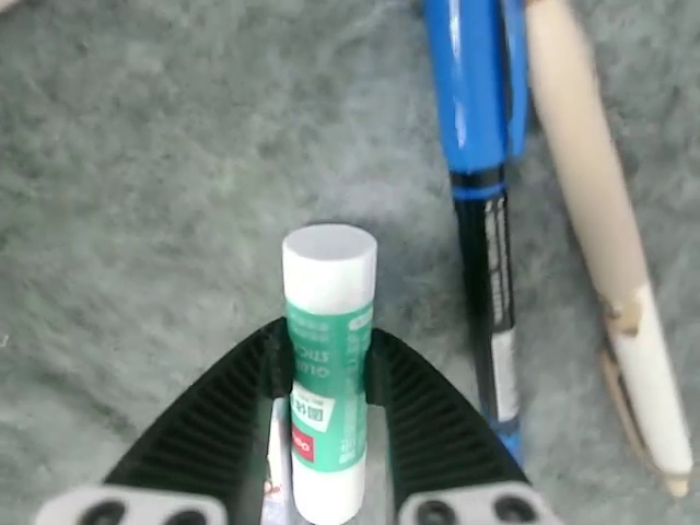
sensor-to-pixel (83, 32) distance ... 10 cm
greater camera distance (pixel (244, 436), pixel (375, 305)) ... pixel (375, 305)
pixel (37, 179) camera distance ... 11 cm
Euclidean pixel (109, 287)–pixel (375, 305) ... 7 cm
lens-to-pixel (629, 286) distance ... 11 cm
